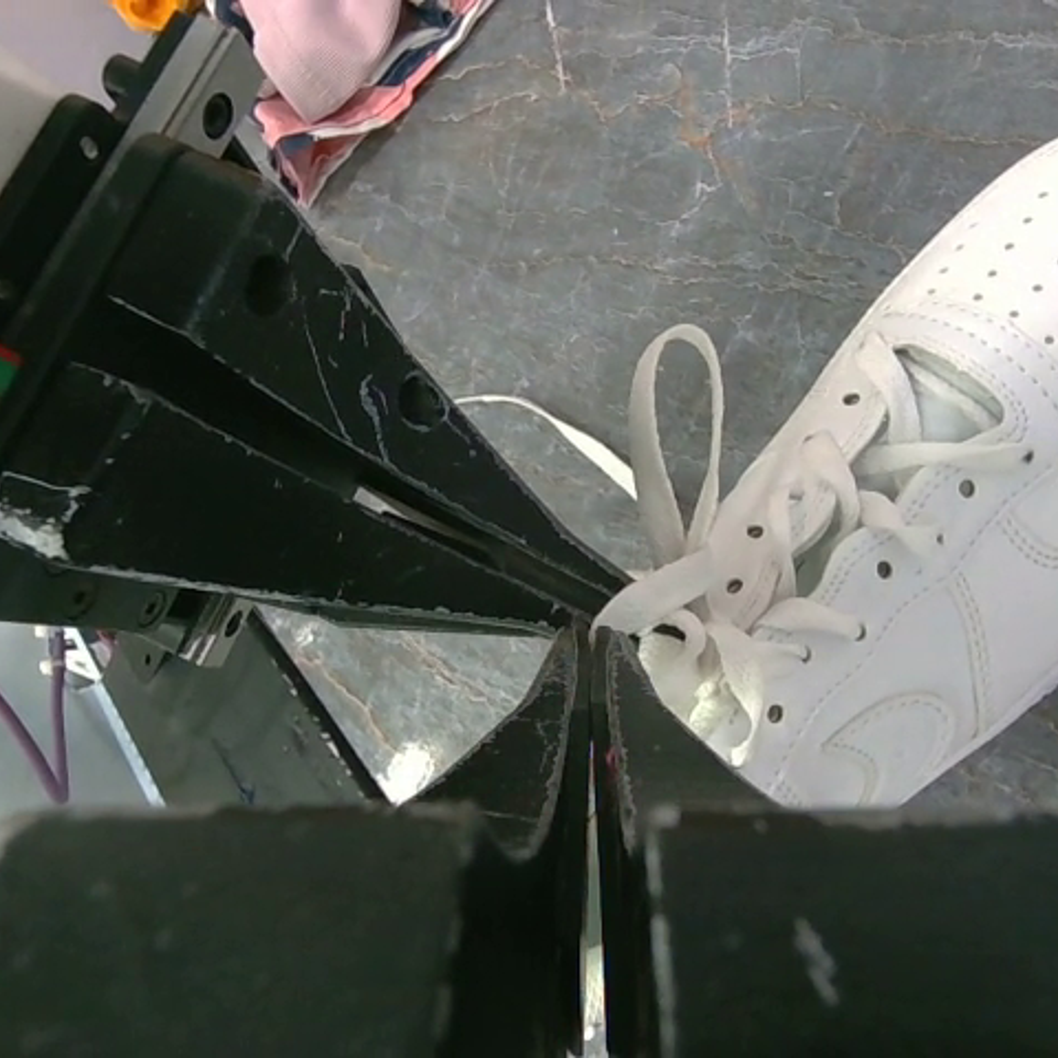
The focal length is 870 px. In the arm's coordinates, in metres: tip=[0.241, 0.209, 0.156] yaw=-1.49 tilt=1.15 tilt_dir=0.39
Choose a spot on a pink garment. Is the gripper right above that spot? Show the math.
Pink garment: at (318, 49)
Going straight down, the gripper lands at: (858, 670)
Offset right in the picture ≈ -0.223 m
Offset up in the picture ≈ 0.293 m
Picture right, in the arm's axes = (cos(yaw), sin(yaw)) = (cos(-1.49), sin(-1.49)) = (0.081, -0.997)
Picture up, in the arm's axes = (-sin(yaw), cos(yaw)) = (0.997, 0.081)
Move = offset right × picture right + offset up × picture up = -0.223 × (0.081, -0.997) + 0.293 × (0.997, 0.081) = (0.274, 0.246) m
Target = tip + move = (0.241, 0.209) + (0.274, 0.246) = (0.515, 0.455) m
Distance to move = √(0.274² + 0.246²) = 0.368 m
Lined up (within 0.02 m)? 0.368 ≥ 0.02, so no
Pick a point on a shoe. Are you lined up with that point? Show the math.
Shoe: at (1015, 450)
Going straight down, the gripper lands at: (858, 670)
Offset right in the picture ≈ 0.060 m
Offset up in the picture ≈ 0.044 m
Picture right, in the arm's axes = (cos(yaw), sin(yaw)) = (cos(-1.49), sin(-1.49)) = (0.081, -0.997)
Picture up, in the arm's axes = (-sin(yaw), cos(yaw)) = (0.997, 0.081)
Move = offset right × picture right + offset up × picture up = 0.060 × (0.081, -0.997) + 0.044 × (0.997, 0.081) = (0.049, -0.056) m
Target = tip + move = (0.241, 0.209) + (0.049, -0.056) = (0.290, 0.153) m
Distance to move = √(0.049² + (-0.056)²) = 0.074 m
Lined up (within 0.02 m)? 0.074 ≥ 0.02, so no
